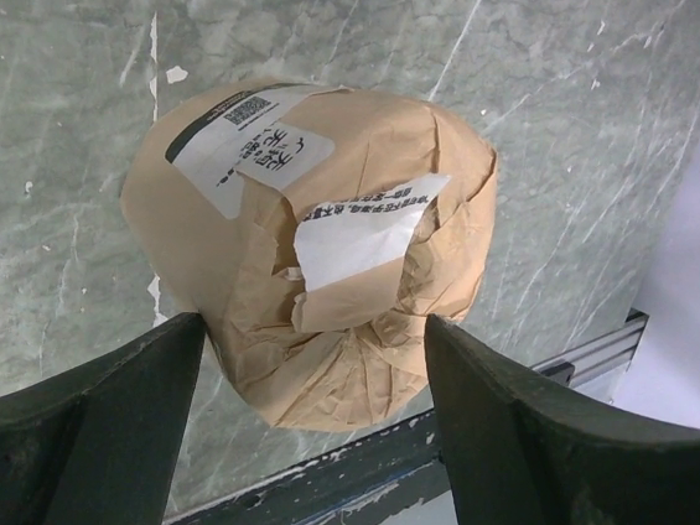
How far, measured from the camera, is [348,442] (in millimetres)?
374

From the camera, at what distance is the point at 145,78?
0.19 meters

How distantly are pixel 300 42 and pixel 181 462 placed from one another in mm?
240

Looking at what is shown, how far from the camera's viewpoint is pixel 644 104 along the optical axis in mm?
450

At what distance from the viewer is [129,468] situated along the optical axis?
0.09 m

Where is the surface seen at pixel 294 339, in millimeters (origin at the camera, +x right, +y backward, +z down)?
(-15, -131, 21)

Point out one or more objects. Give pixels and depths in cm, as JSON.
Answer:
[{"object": "tan-wrapped roll", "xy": [309, 250], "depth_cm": 11.7}]

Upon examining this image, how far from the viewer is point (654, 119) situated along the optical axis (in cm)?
47.3

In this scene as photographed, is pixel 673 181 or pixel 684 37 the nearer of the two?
pixel 684 37

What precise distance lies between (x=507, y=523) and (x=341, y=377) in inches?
2.67

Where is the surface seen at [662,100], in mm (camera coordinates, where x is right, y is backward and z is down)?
(295, -467, -153)

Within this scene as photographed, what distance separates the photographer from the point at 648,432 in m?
0.07

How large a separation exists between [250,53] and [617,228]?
44.7 centimetres

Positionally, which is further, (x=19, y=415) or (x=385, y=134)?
(x=385, y=134)

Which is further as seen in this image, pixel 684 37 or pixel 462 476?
pixel 684 37

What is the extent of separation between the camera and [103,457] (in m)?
0.08

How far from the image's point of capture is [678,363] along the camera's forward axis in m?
0.66

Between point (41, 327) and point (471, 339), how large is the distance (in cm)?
18.3
